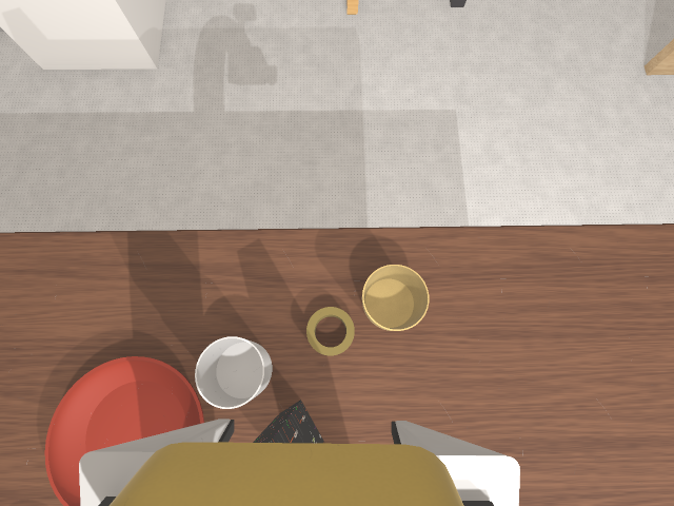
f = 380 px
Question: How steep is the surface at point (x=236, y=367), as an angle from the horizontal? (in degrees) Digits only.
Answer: 0

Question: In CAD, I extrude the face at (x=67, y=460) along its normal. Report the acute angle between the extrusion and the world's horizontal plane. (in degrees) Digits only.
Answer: 52

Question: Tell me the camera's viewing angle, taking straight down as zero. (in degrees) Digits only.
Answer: 15

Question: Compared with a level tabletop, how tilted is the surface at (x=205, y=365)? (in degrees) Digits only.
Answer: 88

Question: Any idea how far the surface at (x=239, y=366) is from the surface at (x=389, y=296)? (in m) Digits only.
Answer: 0.169

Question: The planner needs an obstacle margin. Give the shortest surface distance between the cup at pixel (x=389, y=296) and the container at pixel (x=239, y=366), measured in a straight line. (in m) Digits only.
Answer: 0.102

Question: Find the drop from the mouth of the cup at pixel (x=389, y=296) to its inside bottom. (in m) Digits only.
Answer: 0.043

